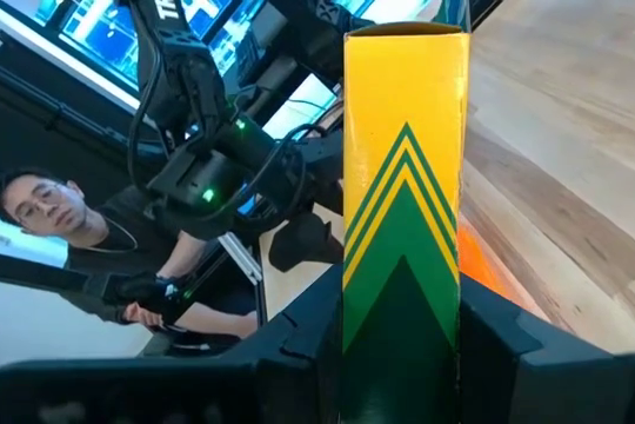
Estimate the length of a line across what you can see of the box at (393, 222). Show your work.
Actual size ≈ 2.2 cm
Opposite edges: (345, 222), (455, 223)
Apparent size = sqrt((455 - 345)^2 + (223 - 222)^2) = 110 px
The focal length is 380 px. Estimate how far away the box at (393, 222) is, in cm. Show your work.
Depth = focal length * actual size / apparent size = 380 * 2.2 / 110 = 7.6 cm
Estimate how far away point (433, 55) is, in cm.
7.4
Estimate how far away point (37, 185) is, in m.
1.073
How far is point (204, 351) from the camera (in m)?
1.395
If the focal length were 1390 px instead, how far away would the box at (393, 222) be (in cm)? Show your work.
Depth = focal length * actual size / apparent size = 1390 * 2.2 / 110 = 27.8 cm
